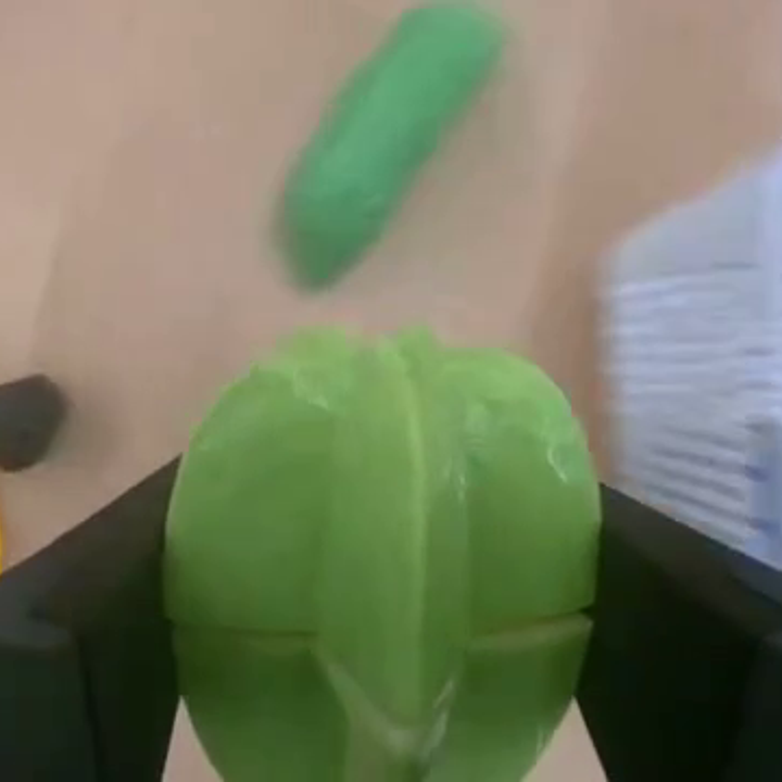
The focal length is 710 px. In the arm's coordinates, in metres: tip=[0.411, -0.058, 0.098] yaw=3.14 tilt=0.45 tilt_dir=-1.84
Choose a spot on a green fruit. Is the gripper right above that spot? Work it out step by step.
Green fruit: pixel (383, 513)
Spot straight below the gripper: (358, 506)
Gap right in the image ≈ -0.006 m, ignoring height (the point only appears right of the landing spot because of the viewpoint)
Gap up in the image ≈ 0.003 m
Image right, in the arm's axes = (cos(yaw), sin(yaw)) = (cos(3.14), sin(3.14)) = (-1.000, 0.002)
Image up, in the arm's axes = (-sin(yaw), cos(yaw)) = (-0.002, -1.000)
Move = gap right × image right + gap up × image up = -0.006 × (-1.000, 0.002) + 0.003 × (-0.002, -1.000) = (0.006, -0.003) m
New position = tip + move = (0.411, -0.058) + (0.006, -0.003) = (0.417, -0.061) m
Distance to move = √(0.006² + (-0.003)²) = 0.007 m
Lined up (within 0.02 m)? 0.007 < 0.02, so yes
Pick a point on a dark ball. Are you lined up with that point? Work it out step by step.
Dark ball: pixel (16, 413)
Spot straight below the gripper: (358, 506)
Gap right in the image ≈ -0.072 m
Gap up in the image ≈ 0.018 m
Image right, in the arm's axes = (cos(yaw), sin(yaw)) = (cos(3.14), sin(3.14)) = (-1.000, 0.002)
Image up, in the arm's axes = (-sin(yaw), cos(yaw)) = (-0.002, -1.000)
Move = gap right × image right + gap up × image up = -0.072 × (-1.000, 0.002) + 0.018 × (-0.002, -1.000) = (0.072, -0.018) m
New position = tip + move = (0.411, -0.058) + (0.072, -0.018) = (0.483, -0.076) m
Distance to move = √(0.072² + (-0.018)²) = 0.074 m
Lined up (within 0.02 m)? 0.074 ≥ 0.02, so no
